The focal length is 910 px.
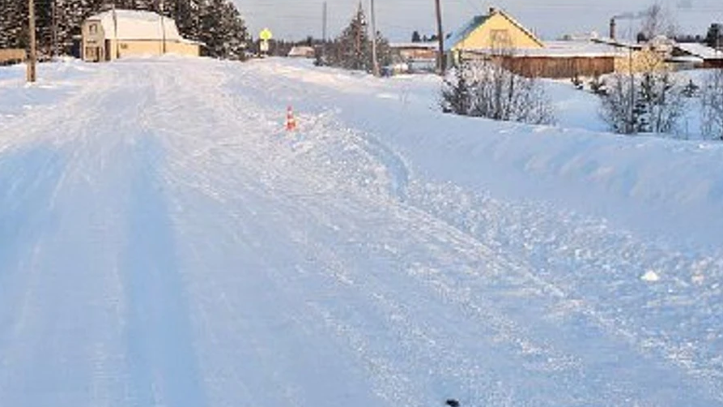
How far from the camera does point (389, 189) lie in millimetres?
12539

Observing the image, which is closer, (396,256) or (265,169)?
(396,256)

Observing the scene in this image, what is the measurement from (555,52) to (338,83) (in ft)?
154

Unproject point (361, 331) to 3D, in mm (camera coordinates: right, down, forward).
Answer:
(-16, 822, 6065)

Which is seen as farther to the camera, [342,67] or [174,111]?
[342,67]

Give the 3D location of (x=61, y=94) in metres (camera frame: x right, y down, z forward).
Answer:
(-12.09, -4.36, 35.09)

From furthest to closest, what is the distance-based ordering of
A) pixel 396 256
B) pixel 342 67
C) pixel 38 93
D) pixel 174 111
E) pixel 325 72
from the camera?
1. pixel 342 67
2. pixel 325 72
3. pixel 38 93
4. pixel 174 111
5. pixel 396 256

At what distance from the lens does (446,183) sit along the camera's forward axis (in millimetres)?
12907

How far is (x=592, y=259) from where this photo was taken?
27.7 ft

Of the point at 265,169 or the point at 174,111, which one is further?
the point at 174,111

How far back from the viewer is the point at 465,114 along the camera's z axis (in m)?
26.4

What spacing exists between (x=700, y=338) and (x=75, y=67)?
5807 cm

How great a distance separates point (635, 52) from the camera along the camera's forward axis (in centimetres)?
4259

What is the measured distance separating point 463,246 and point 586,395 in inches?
151

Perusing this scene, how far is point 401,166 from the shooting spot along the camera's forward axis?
47.8ft

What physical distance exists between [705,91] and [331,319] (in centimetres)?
2910

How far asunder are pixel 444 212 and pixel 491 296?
3773 millimetres

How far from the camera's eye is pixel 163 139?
18693 mm

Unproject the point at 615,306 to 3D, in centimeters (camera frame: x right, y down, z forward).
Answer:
(181, 72, 695)

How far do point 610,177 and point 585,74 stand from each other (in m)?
66.8

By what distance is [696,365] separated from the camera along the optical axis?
225 inches

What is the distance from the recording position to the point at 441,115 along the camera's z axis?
20.3 m

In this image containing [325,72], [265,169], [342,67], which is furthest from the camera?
[342,67]
